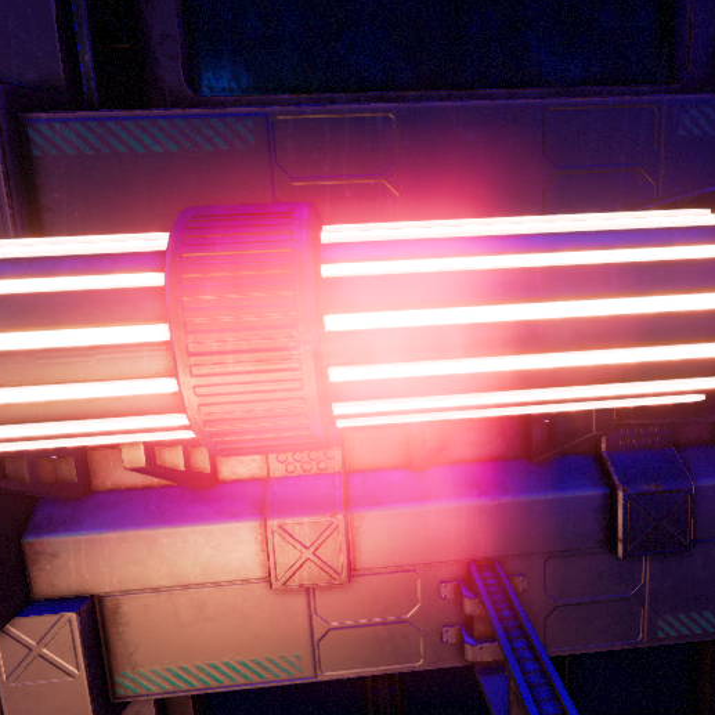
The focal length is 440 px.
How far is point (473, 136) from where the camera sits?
2.08m

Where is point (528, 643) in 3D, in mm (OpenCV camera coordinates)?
(733, 1217, 1854)

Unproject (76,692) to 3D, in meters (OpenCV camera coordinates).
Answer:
(-1.41, 1.69, 2.37)

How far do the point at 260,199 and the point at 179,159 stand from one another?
1.33ft

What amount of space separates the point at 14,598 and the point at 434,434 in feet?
7.37

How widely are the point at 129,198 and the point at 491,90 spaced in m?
2.07

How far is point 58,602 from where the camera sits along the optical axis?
7.83 ft

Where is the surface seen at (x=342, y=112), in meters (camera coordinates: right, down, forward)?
(-0.07, -1.15, 2.07)

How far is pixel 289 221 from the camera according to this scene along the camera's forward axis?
132 cm

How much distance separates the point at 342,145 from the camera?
2.09 meters

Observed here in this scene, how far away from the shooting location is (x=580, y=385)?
148 cm

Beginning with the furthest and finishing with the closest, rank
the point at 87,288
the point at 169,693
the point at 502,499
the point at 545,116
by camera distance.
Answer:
the point at 169,693 > the point at 502,499 > the point at 545,116 > the point at 87,288

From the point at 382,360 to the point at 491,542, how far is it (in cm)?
155

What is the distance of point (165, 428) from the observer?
5.18ft

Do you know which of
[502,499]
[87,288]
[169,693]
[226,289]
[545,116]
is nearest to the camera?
[226,289]

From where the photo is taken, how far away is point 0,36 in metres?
2.41

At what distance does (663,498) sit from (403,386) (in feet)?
5.88

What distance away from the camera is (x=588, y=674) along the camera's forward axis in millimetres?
3332

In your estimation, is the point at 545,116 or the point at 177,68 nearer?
the point at 545,116

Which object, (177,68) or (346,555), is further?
(177,68)

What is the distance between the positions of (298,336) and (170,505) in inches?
64.7

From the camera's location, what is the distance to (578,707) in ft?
11.1

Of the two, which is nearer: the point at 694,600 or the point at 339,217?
the point at 339,217
